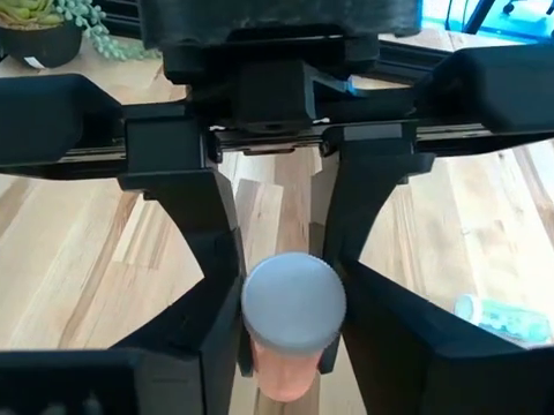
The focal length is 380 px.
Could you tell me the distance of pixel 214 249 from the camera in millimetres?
128

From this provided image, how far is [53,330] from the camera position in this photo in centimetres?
25.8

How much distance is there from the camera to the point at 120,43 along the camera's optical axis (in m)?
0.477

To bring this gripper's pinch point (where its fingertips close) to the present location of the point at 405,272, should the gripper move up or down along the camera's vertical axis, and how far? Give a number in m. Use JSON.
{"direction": "down", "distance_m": 0.038}

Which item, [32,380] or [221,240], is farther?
[221,240]

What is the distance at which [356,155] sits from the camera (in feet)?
0.397

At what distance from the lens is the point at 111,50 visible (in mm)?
453

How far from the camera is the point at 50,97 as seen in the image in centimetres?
7.7

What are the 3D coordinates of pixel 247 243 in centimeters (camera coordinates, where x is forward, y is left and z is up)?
(32.7, 2.6, -3.2)

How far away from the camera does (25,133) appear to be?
76mm

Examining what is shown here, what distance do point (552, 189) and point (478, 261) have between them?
0.519ft

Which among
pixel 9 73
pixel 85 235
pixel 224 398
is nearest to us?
pixel 224 398

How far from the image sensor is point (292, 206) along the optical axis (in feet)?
1.178

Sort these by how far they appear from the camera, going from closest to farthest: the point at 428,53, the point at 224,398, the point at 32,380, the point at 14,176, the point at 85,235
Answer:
the point at 32,380 → the point at 224,398 → the point at 85,235 → the point at 14,176 → the point at 428,53

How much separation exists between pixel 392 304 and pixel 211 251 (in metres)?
0.070

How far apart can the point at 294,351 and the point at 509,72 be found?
3.16 inches

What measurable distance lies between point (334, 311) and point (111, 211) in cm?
28.7

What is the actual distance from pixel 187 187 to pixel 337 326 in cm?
5.9

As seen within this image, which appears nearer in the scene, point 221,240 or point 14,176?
point 221,240

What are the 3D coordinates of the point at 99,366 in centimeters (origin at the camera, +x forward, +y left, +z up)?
(3.4, 1.7, -1.5)

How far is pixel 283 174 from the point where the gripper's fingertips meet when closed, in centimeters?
27.9

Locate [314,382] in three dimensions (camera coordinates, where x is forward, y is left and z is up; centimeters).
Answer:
(26.4, -2.6, -12.3)

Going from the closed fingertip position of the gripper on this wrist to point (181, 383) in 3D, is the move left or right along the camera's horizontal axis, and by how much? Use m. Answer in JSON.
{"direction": "left", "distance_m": 0.018}

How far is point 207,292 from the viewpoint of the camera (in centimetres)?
8.0

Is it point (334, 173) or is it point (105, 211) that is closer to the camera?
point (334, 173)

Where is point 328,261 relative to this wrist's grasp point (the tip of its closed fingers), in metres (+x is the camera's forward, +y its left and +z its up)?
(0.027, -0.013, -0.001)

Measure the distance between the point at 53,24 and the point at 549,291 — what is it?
0.560 m
